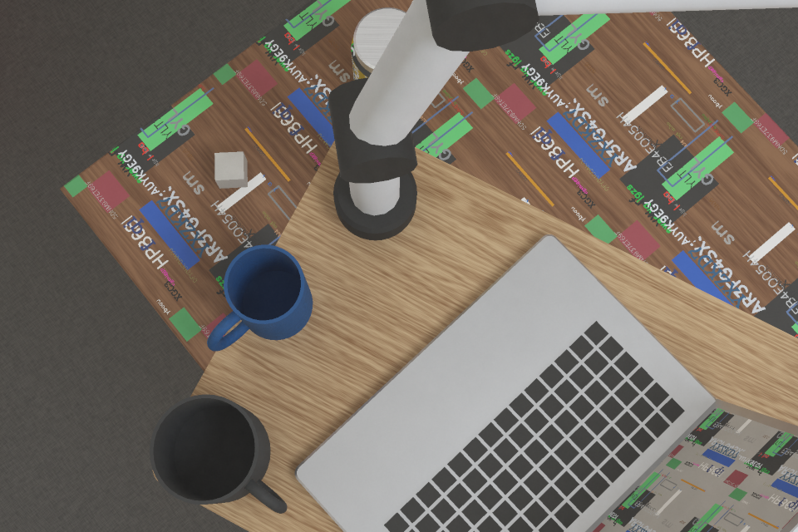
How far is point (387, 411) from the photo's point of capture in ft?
3.047

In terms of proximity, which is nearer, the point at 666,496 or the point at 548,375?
the point at 666,496

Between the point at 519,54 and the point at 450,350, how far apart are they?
0.982 ft

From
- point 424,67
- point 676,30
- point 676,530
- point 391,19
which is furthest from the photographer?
point 676,30

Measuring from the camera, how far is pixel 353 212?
0.943 m

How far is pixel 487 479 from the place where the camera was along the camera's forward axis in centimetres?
91.7

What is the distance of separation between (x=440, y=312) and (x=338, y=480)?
17.7 cm

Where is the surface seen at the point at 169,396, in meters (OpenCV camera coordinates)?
(-0.377, 0.214, 1.715)

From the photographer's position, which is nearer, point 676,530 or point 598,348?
point 676,530

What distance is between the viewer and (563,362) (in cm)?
93.8

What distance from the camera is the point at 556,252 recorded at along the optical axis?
3.151ft

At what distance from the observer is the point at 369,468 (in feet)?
3.013

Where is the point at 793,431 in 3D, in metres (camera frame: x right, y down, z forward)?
(0.310, 0.130, 0.822)

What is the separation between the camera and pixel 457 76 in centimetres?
100.9

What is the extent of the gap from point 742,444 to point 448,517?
0.255m

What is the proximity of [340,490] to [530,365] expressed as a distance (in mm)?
202

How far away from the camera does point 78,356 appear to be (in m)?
1.727
